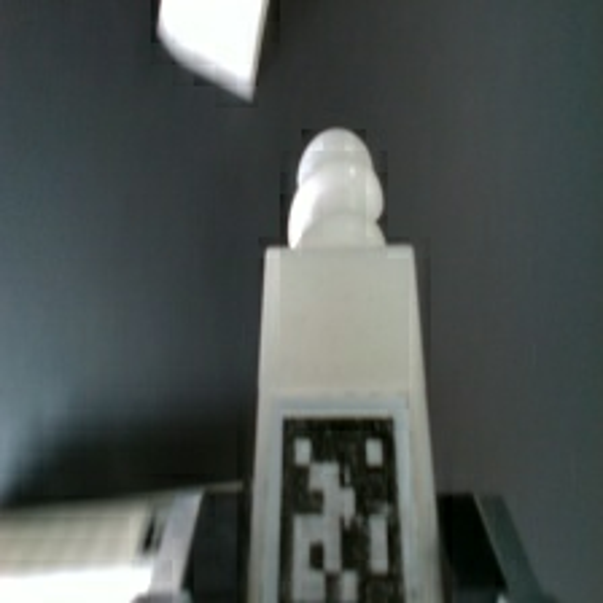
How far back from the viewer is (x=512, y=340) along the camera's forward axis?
190mm

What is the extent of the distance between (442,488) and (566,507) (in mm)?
63

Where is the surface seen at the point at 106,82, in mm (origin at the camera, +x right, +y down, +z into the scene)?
(-75, -46, 161)

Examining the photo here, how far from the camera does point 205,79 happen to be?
165 mm

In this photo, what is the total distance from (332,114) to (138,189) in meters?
0.078

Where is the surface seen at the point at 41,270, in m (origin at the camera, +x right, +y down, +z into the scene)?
(-0.103, -0.006, 0.167)

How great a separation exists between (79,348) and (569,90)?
8.27 inches

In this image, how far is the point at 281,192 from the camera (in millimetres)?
172

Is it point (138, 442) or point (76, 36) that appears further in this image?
point (138, 442)

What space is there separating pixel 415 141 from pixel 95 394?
0.144 meters

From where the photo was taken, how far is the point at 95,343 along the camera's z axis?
172 millimetres

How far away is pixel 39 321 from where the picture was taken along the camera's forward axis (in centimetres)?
16.9

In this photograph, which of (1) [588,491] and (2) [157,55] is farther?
(1) [588,491]

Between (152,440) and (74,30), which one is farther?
(152,440)

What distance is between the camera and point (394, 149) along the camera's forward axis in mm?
174

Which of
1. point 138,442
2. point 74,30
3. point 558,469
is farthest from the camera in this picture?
point 558,469

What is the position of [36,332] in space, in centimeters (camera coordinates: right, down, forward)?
(-10.7, 0.8, 16.9)

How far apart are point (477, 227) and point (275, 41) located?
9.5 cm

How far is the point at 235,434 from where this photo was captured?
18.3 cm

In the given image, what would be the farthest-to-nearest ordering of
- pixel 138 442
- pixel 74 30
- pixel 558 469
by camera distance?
pixel 558 469 > pixel 138 442 > pixel 74 30

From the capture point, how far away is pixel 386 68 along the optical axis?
170mm

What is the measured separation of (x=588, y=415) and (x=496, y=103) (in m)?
0.095

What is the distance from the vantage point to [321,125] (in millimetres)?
171
